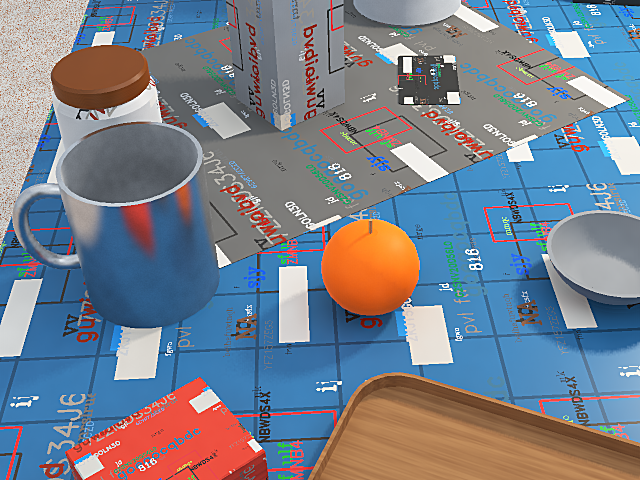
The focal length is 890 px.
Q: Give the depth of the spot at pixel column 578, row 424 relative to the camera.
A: About 49.7cm
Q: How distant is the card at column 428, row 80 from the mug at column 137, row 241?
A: About 37.3cm
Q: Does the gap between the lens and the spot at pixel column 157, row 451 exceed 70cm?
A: Nope
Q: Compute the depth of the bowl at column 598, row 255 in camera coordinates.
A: About 61.7cm
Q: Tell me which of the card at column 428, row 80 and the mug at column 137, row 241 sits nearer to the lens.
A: The mug
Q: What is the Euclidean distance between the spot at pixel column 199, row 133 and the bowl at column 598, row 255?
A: About 34.0cm
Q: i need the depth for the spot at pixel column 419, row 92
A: About 79.3cm
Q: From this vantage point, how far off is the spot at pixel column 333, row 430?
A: About 49.9cm
